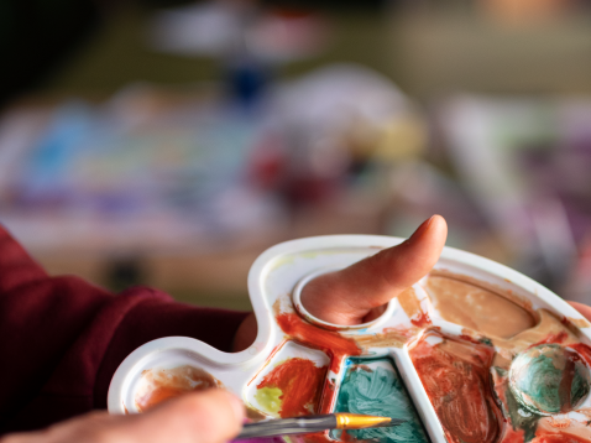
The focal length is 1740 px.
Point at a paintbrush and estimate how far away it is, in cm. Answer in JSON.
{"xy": [312, 425], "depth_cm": 70.8}
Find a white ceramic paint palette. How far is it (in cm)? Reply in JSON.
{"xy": [454, 399], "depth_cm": 76.1}
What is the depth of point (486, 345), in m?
0.77
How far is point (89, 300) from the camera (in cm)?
81.9
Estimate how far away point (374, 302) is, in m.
0.77
